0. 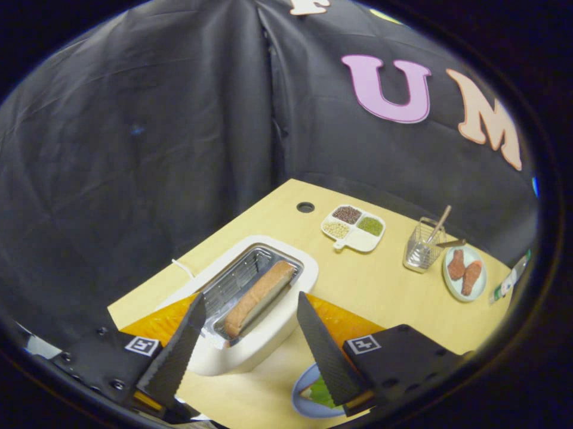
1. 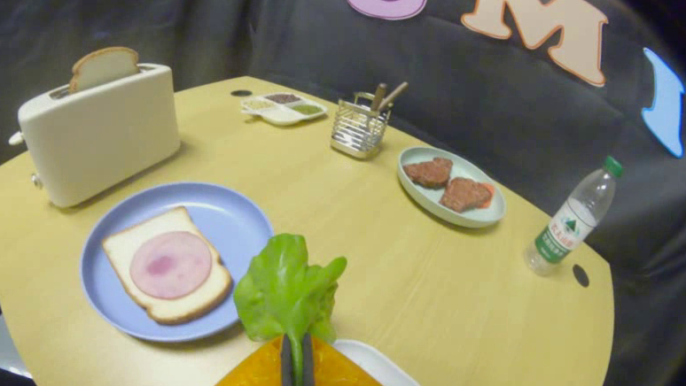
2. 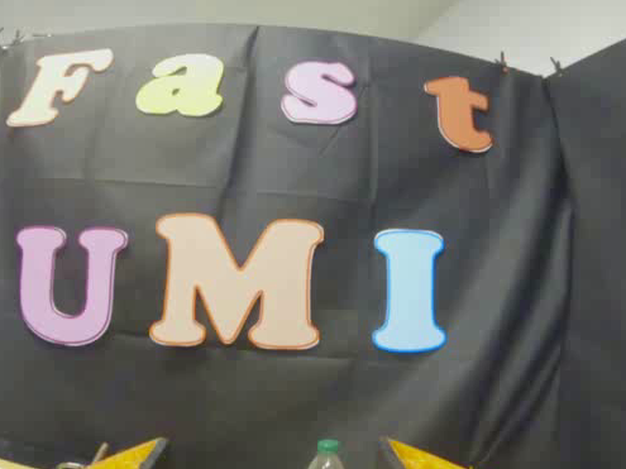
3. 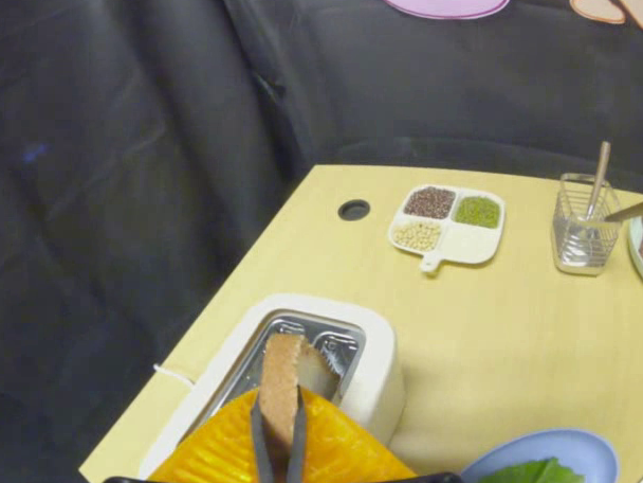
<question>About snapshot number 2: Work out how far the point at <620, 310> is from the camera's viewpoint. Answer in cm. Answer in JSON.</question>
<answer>{"value_cm": 78}</answer>
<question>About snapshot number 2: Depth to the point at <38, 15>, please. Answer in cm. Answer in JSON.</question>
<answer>{"value_cm": 176}</answer>
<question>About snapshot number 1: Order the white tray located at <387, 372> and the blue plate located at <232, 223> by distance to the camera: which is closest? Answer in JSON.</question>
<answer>{"value": "white tray"}</answer>
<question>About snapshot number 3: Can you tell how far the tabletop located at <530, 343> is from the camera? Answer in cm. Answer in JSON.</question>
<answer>{"value_cm": 32}</answer>
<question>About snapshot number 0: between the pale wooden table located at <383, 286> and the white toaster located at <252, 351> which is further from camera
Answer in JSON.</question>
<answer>{"value": "pale wooden table"}</answer>
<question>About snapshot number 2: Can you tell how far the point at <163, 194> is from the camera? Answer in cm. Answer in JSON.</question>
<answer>{"value_cm": 94}</answer>
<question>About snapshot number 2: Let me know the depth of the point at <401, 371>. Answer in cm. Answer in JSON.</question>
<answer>{"value_cm": 89}</answer>
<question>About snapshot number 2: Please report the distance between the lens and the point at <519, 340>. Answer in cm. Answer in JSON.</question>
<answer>{"value_cm": 92}</answer>
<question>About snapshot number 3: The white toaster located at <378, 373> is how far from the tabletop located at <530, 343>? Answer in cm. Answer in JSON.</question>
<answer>{"value_cm": 25}</answer>
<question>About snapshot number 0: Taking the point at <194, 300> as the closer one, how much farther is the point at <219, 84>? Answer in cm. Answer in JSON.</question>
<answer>{"value_cm": 44}</answer>
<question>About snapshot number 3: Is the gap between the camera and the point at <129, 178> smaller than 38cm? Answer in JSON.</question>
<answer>{"value": false}</answer>
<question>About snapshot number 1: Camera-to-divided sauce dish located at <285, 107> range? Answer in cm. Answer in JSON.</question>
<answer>{"value_cm": 61}</answer>
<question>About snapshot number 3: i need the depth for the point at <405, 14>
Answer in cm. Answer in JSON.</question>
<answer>{"value_cm": 54}</answer>
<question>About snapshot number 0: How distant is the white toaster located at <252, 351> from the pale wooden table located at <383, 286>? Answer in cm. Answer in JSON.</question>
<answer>{"value_cm": 34}</answer>
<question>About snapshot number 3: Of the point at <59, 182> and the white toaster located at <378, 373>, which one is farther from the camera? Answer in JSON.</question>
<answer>{"value": "point at <59, 182>"}</answer>
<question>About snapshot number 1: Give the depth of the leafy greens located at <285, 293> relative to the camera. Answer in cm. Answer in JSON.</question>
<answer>{"value_cm": 14}</answer>
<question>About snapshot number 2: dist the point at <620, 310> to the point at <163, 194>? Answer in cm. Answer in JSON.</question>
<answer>{"value_cm": 115}</answer>
